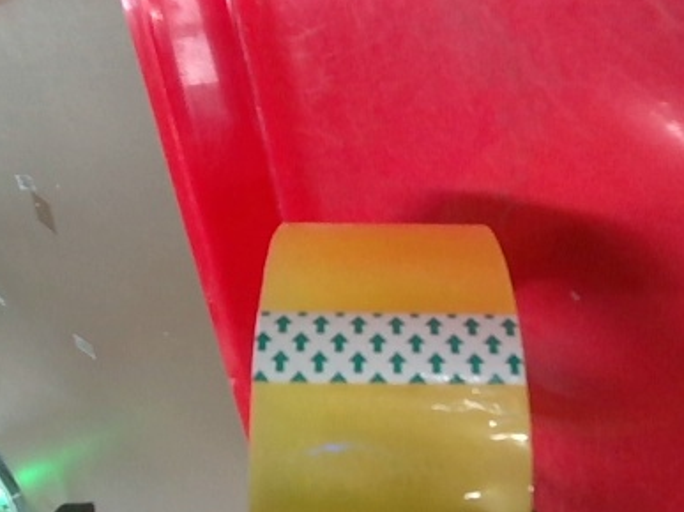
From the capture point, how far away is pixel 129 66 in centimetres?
31.2

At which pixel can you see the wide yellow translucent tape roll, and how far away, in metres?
(393,465), 0.117 metres

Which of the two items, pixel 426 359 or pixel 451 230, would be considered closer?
pixel 426 359

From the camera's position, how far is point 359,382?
4.73 inches

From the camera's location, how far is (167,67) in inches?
9.26

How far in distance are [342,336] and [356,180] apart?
0.109 meters

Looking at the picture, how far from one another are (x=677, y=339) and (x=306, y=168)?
5.27 inches

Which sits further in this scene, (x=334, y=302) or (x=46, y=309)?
(x=46, y=309)

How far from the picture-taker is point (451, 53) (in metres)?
0.181

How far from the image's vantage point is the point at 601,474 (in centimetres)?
19.6

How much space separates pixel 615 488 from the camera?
194 millimetres

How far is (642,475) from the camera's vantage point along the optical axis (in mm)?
186

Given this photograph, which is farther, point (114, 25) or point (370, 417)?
point (114, 25)

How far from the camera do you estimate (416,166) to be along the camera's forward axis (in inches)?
8.08

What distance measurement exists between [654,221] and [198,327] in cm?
25.6

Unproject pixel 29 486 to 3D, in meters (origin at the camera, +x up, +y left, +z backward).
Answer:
(-0.335, 0.454, -0.983)

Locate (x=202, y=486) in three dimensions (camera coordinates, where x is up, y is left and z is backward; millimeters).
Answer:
(-154, 93, -453)

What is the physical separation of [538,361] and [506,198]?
0.050 meters
